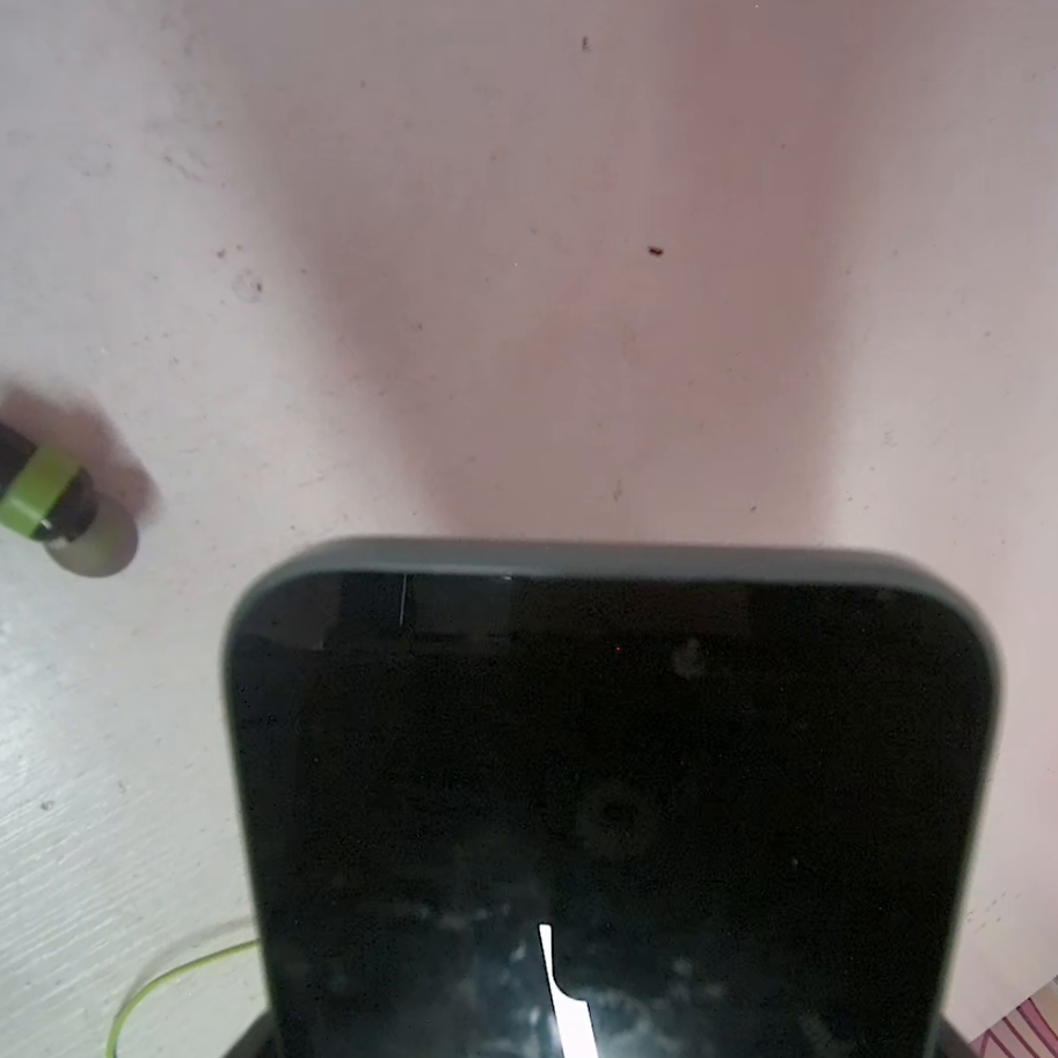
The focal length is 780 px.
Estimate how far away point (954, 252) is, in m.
0.172
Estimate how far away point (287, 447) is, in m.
0.129
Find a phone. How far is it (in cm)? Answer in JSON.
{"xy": [610, 781], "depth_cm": 7.6}
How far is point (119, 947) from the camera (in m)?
0.172
